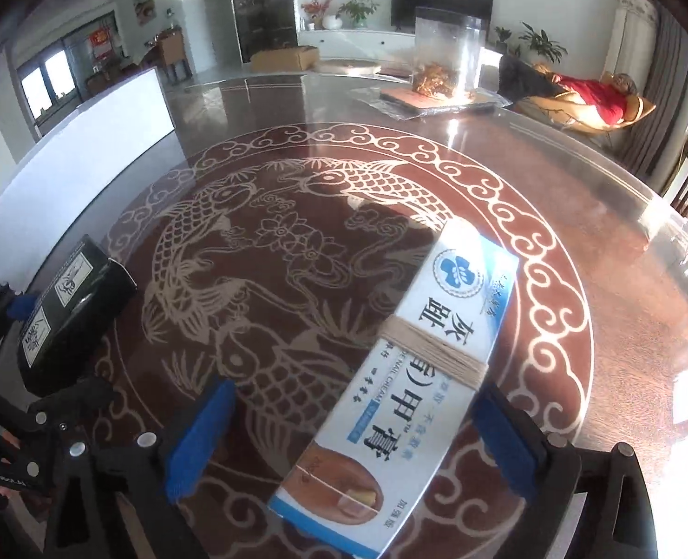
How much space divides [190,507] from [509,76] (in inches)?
77.10

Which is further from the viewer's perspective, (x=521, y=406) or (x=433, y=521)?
(x=521, y=406)

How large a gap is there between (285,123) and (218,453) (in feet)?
0.937

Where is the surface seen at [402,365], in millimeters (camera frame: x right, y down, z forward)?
(20, 30, 95)

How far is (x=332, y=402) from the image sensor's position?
0.352 ft

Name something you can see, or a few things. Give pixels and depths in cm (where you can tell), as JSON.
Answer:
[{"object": "black box", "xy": [65, 312]}, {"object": "long white-and-blue cream box", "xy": [409, 377], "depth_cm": 9.3}]

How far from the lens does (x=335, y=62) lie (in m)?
2.085

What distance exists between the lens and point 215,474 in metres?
0.088

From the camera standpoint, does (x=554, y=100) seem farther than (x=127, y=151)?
Yes

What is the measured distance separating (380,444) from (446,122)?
29.9 cm

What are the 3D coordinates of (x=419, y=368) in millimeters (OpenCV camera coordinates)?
(27, 31, 95)

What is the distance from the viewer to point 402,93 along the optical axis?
0.285 metres

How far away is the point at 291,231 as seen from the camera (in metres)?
0.164

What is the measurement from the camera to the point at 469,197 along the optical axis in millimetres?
180

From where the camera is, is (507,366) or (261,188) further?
(261,188)

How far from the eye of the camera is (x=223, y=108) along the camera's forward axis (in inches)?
12.57

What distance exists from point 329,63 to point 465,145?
2.613 meters

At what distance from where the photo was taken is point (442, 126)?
0.251m
